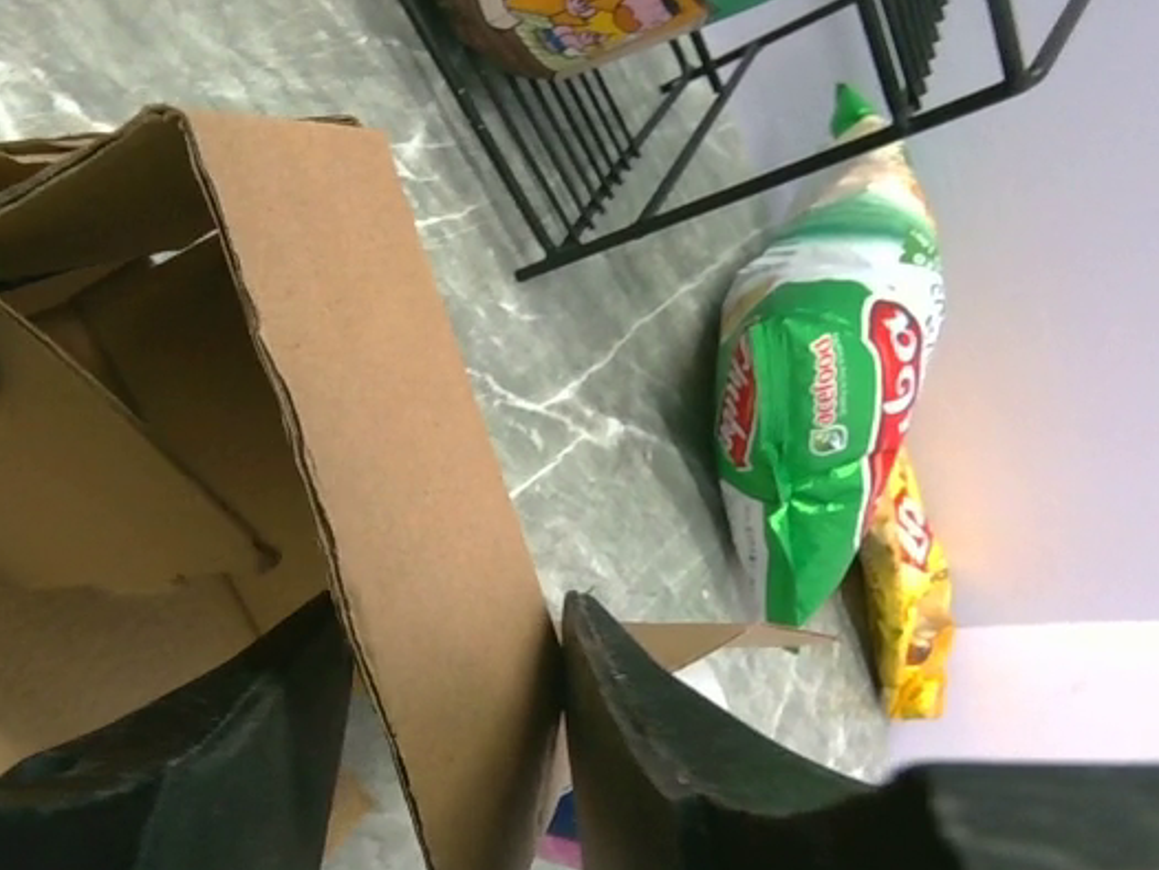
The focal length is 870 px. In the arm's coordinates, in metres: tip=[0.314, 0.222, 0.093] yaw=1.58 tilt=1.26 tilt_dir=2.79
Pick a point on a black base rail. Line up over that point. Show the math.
Black base rail: pixel (562, 146)
Where the gripper would land: (452, 613)
Error right in the picture ≈ 0.151 m
Error up in the picture ≈ 0.213 m
Picture right, in the arm's axes = (cos(yaw), sin(yaw)) = (cos(1.58), sin(1.58)) = (-0.009, 1.000)
Picture up, in the arm's axes = (-sin(yaw), cos(yaw)) = (-1.000, -0.009)
Move = error right × picture right + error up × picture up = 0.151 × (-0.009, 1.000) + 0.213 × (-1.000, -0.009) = (-0.214, 0.149) m
Goal = tip + move = (0.314, 0.222) + (-0.214, 0.149) = (0.100, 0.371) m
Distance to move = √((-0.214)² + 0.149²) = 0.261 m
Lined up before the move (within 0.02 m)? 0.261 ≥ 0.02, so no
